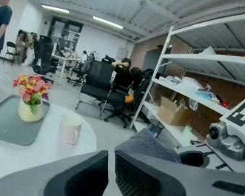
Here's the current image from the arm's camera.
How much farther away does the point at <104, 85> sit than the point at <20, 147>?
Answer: ~6.2 ft.
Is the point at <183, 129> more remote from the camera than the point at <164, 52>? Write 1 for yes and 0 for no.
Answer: 0
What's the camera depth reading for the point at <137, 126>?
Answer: ~6.2 ft.
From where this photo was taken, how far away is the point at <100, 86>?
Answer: ~7.0 ft.
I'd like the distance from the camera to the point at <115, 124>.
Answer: ~6.5 ft.
